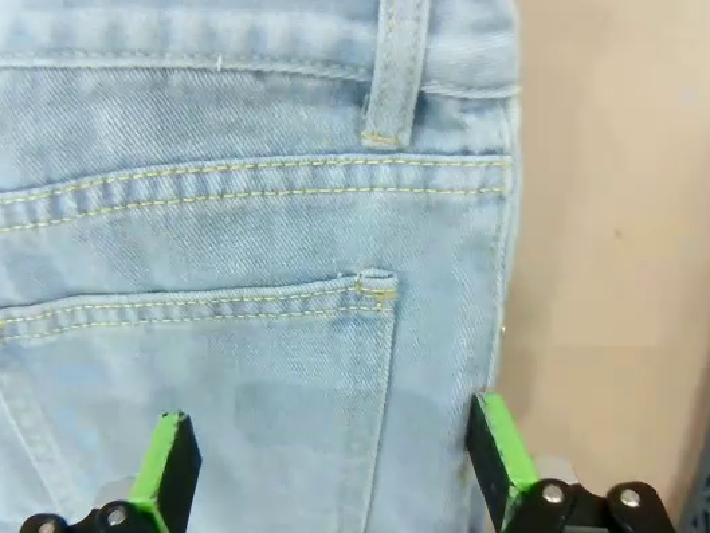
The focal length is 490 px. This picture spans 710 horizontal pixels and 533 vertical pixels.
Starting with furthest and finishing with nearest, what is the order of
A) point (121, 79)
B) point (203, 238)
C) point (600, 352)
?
1. point (600, 352)
2. point (203, 238)
3. point (121, 79)

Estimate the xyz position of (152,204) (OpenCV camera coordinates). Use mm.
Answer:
(-51, -16, 116)

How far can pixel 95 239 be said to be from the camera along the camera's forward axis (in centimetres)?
11.6

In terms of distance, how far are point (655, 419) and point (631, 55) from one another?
0.146 metres

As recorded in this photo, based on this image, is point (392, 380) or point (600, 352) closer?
point (392, 380)

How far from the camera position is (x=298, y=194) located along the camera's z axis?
12.5 centimetres

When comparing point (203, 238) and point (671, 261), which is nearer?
point (203, 238)

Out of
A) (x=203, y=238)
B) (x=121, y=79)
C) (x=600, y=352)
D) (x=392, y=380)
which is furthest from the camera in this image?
(x=600, y=352)

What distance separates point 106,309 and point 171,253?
0.026 metres

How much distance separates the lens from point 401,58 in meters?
0.109

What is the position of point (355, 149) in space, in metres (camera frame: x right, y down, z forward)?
(0.000, -0.030, 0.123)

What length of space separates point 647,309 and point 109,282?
18.5 centimetres

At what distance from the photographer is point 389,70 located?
0.110 m

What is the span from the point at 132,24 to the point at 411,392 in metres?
0.126

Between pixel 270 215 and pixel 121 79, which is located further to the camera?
pixel 270 215

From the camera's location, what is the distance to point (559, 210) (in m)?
0.157

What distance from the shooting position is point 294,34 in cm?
10.5

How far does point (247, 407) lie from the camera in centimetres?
14.5

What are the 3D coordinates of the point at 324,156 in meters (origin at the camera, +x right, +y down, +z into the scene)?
(-0.008, -0.028, 0.122)

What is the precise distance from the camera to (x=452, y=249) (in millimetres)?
131

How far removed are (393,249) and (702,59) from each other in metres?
0.151

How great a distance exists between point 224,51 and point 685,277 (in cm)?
17.8

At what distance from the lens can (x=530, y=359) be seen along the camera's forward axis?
16.6 centimetres
